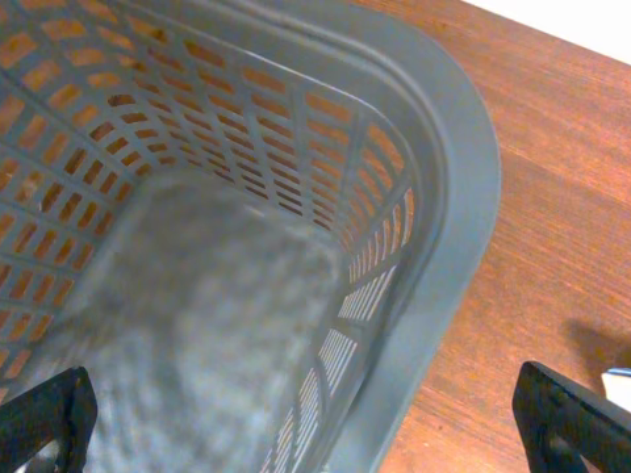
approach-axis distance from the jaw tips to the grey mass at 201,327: 9.6 inches
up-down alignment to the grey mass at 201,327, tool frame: 6.9 inches down
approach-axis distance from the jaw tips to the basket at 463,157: 2.8 inches
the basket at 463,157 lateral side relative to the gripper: right
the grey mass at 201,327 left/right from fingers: 3.8 inches to the left
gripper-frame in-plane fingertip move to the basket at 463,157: 2.1 inches to the right, then 1.3 inches up
